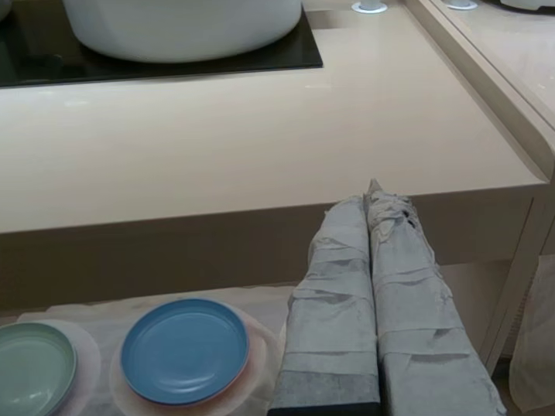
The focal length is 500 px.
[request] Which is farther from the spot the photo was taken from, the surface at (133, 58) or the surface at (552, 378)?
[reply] The more distant is the surface at (552, 378).
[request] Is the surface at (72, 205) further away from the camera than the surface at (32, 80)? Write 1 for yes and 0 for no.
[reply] 0
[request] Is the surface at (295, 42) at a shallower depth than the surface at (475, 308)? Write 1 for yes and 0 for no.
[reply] 0
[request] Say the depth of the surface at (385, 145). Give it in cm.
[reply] I'd say 47.0 centimetres.
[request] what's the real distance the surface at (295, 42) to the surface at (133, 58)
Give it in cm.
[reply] 20.7 centimetres or so.
